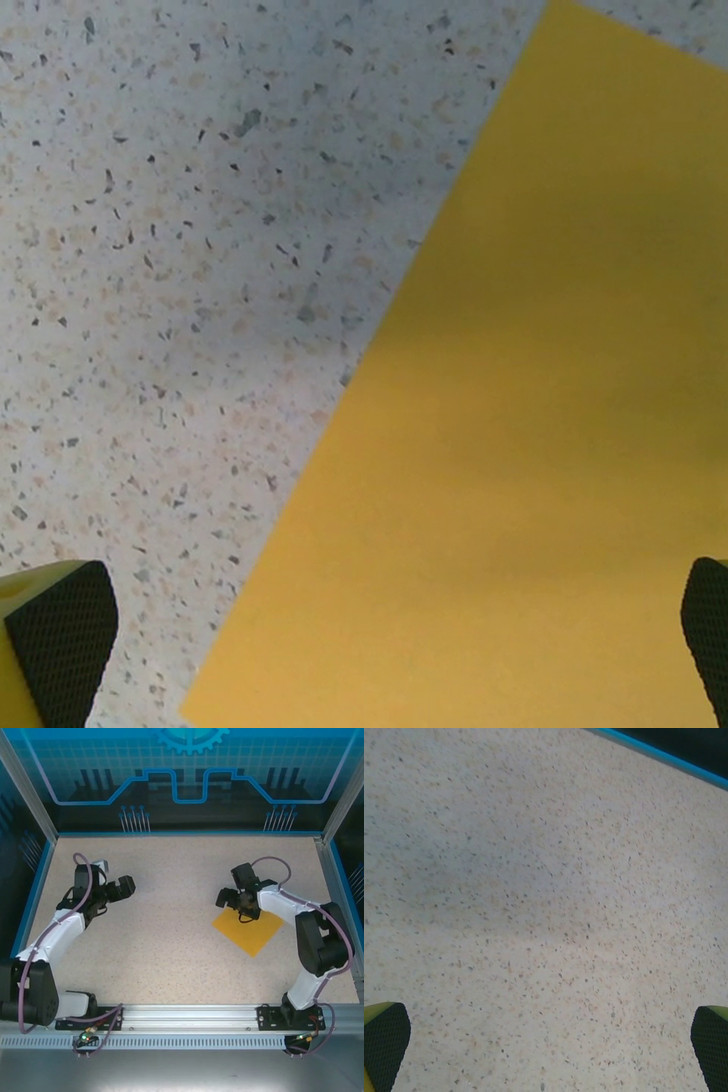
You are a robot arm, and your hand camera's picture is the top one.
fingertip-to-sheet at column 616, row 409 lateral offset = right by 4.4 cm
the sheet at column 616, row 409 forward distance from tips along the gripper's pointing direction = 3.6 cm
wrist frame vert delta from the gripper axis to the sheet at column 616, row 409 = up by 1.2 cm
